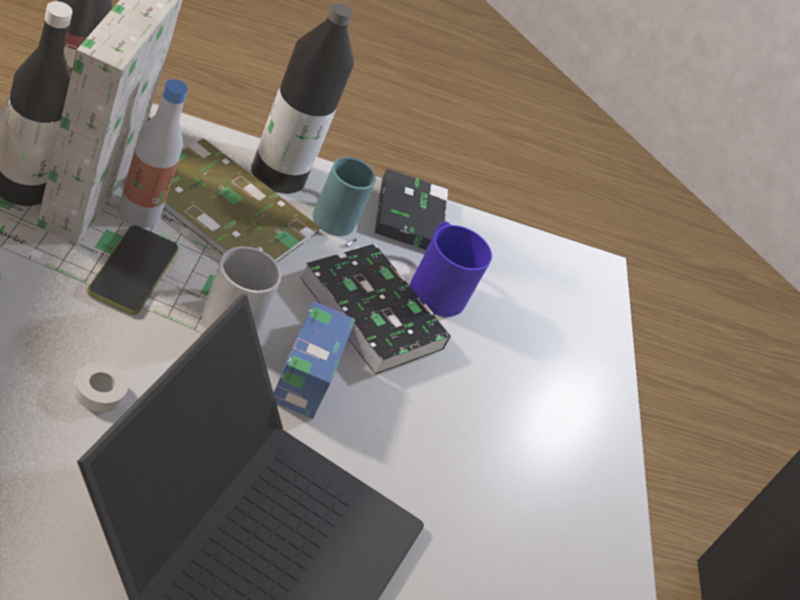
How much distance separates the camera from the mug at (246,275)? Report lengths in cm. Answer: 177
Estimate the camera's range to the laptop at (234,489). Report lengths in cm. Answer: 158
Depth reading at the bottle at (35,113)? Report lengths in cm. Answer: 167
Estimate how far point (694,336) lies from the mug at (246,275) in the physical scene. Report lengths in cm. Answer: 209
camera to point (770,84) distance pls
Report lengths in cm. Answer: 379
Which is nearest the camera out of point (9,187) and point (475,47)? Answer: point (9,187)
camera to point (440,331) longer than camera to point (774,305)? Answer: no
